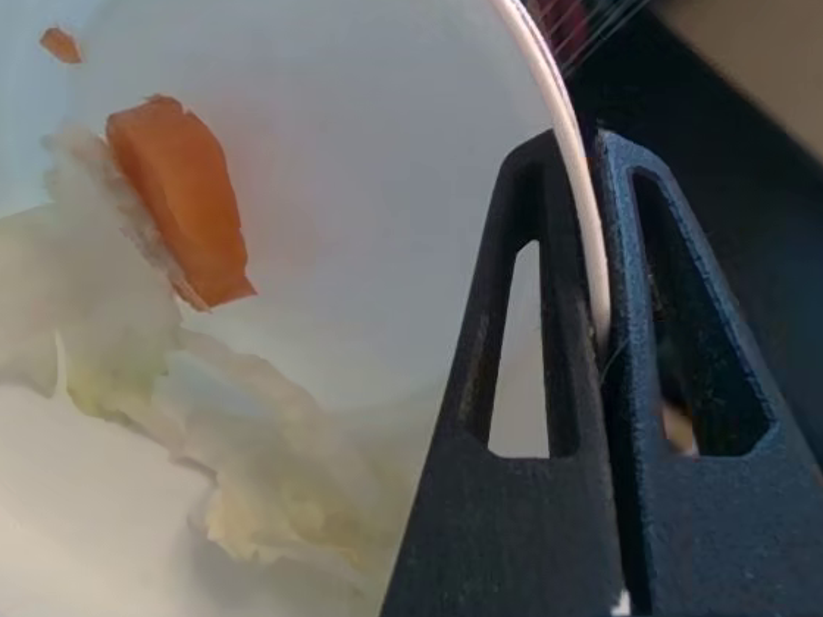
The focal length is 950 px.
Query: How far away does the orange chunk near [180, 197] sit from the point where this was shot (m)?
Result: 0.154 metres
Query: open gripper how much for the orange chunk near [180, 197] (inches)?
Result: 0.5 inches
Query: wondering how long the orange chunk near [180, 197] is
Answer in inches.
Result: 1.4 inches
